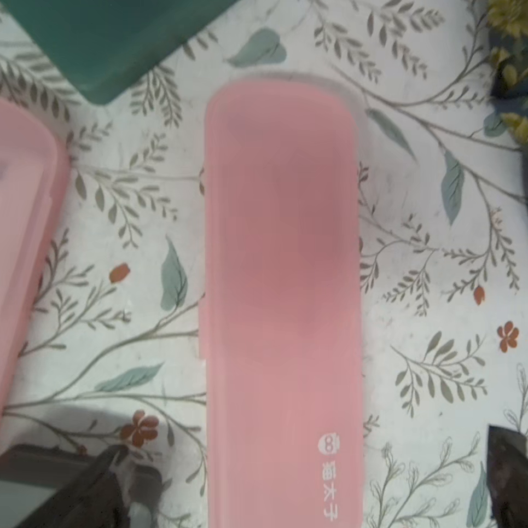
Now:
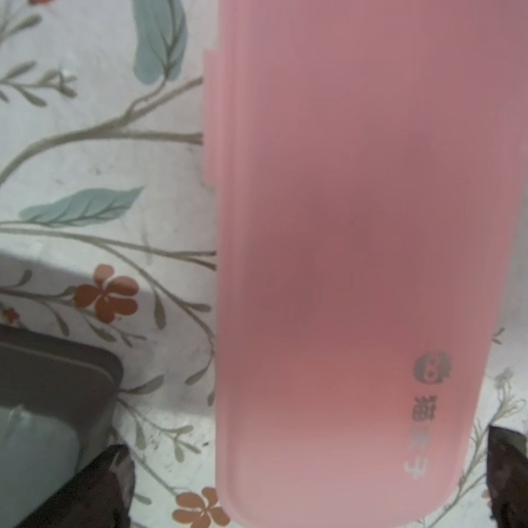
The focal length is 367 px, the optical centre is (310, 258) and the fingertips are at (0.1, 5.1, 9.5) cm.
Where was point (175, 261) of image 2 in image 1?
[180, 402]
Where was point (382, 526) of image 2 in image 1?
out of view
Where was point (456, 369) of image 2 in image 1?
[344, 442]
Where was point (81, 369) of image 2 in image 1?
[127, 476]
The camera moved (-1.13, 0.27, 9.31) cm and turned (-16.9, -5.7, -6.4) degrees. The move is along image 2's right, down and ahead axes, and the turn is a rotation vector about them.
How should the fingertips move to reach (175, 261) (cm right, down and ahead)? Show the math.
Same point in image 1: (180, 402)
Lens distortion: small
With the camera's turn undone = (180, 402) rotated by (16.9, 5.7, 6.4) degrees = (218, 273)
Shift in x = 218 − 175 = 43 px
Pixels from centre = 218 − 310 = -92 px
Depth = (focal length × move right − pixels from centre × move ahead) / shift = (367 × (-1.13) − (-92) × 9.31) / 43 = (-414.71 − (-856.52)) / 43 = 441.81 / 43 = 10.3 cm
Right of the camera = (x − centre x) × depth / focal length = (175 − 310) × 10.3 / 367 = -3.8 cm
Down from the camera = (y − centre y) × depth / focal length = (261 − 258) × 10.3 / 367 = 0.1 cm
Offset = (right, down, depth) − fingertips = (-3.8, 0.1, 10.3) − (0.1, 5.1, 9.5) = (-3.9, -5.0, 0.8) cm
Between the fingers? no
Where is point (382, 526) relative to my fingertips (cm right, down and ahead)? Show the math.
Same point in image 1: out of view, so can't triangulate
Depth ≈ 11.4 cm
Right of the camera ≈ 2.2 cm
Down from the camera ≈ 7.8 cm
Offset = (right, down, depth) − fingertips = (2.2, 7.8, 11.4) − (0.1, 5.1, 9.5) = (2.1, 2.7, 1.9) cm
Between the fingers? no
